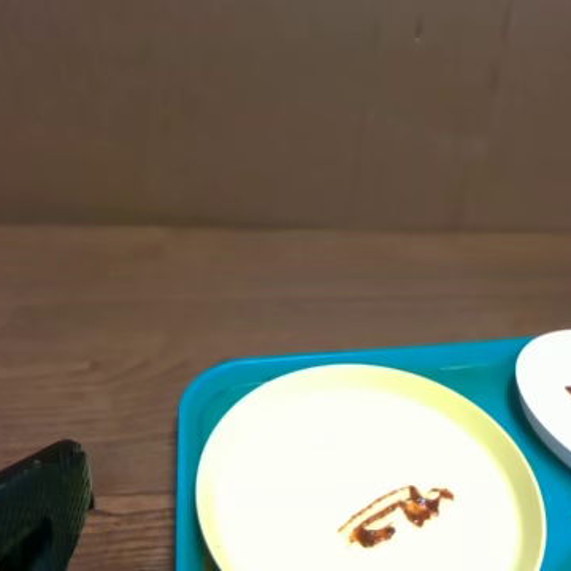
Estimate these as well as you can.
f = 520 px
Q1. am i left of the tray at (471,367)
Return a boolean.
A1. True

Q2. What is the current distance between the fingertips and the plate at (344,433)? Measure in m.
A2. 0.238m.

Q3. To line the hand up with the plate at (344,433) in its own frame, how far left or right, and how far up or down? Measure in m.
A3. 0.004m to the right; 0.154m down.

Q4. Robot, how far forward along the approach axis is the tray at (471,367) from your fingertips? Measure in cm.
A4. 26.7cm.

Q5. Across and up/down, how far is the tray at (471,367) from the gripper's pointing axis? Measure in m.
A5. 0.105m to the right; 0.163m down.

